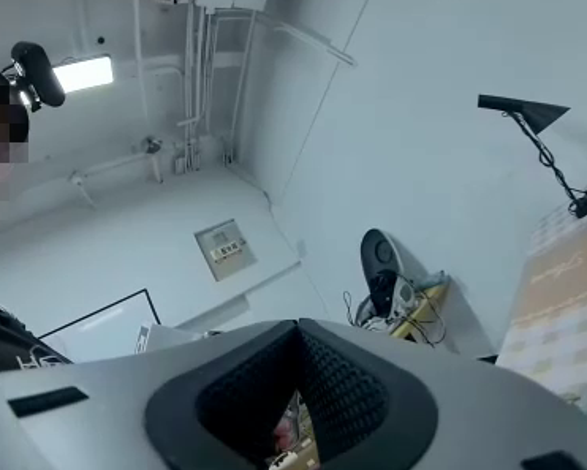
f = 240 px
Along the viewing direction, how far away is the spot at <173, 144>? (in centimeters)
Maybe 224.6cm.
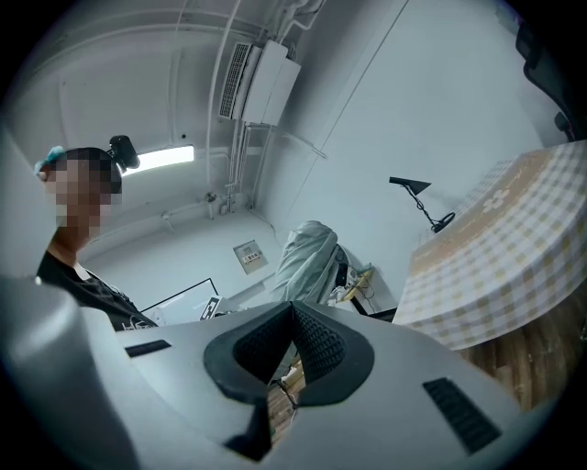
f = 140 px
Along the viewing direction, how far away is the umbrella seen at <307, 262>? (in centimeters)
Maybe 17.0cm.
